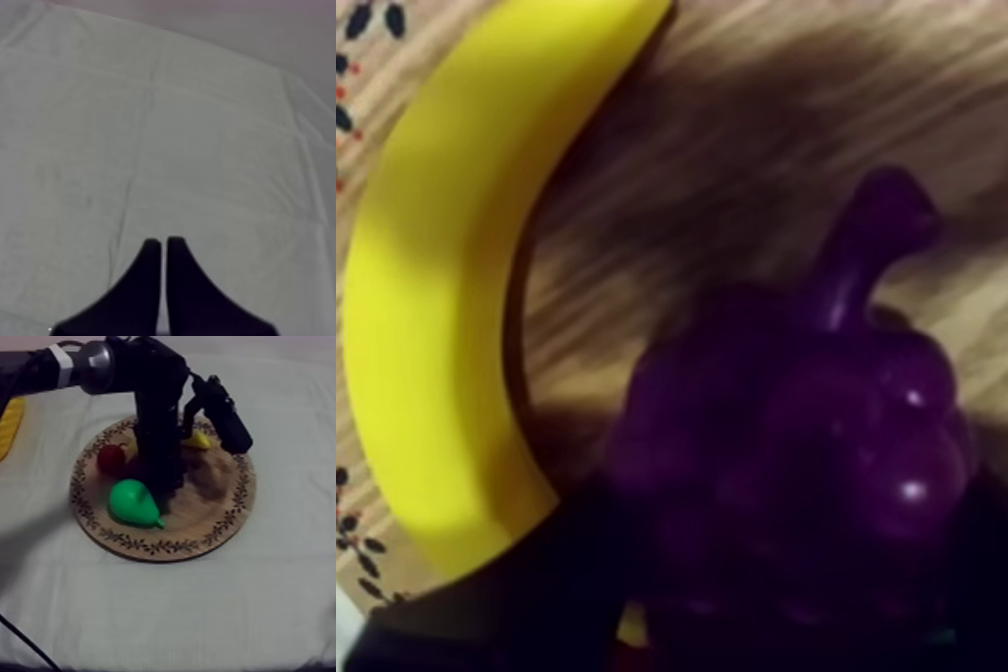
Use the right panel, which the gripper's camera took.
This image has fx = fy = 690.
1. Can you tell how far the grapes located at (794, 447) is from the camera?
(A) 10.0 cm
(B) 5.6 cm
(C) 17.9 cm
(A) 10.0 cm
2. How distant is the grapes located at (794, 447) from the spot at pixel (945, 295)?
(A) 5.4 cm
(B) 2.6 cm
(A) 5.4 cm
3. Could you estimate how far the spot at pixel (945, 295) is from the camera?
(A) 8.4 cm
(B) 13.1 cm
(B) 13.1 cm
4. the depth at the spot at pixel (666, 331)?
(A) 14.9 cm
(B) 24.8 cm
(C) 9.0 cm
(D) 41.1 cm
(A) 14.9 cm
